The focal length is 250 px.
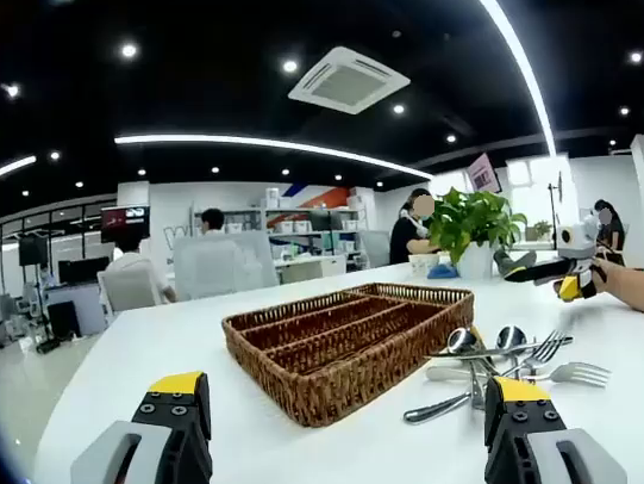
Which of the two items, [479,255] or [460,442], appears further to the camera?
[479,255]

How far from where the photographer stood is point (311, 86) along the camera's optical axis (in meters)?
1.951

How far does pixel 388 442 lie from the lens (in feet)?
0.425

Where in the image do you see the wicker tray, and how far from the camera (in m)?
(349,341), 0.296 m

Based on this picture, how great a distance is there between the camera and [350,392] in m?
0.185

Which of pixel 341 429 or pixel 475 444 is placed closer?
pixel 475 444

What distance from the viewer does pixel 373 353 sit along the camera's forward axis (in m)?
0.204

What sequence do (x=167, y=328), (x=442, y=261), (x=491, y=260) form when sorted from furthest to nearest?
(x=442, y=261)
(x=491, y=260)
(x=167, y=328)

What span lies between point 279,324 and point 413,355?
0.183m

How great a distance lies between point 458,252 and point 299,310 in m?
0.540

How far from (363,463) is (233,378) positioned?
0.611ft

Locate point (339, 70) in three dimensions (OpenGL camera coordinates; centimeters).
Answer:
(10.6, 143.0, -175.2)

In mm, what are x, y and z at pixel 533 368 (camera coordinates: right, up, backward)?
(206, -125, -158)

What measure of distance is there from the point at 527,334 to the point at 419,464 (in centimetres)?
25.6

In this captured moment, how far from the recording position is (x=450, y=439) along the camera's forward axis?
0.117m

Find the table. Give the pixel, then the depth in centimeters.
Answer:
[349, 460], 11.7 centimeters

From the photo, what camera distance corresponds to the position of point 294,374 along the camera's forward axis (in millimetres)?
170

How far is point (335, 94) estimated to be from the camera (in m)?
2.081

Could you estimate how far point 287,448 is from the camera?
133 mm
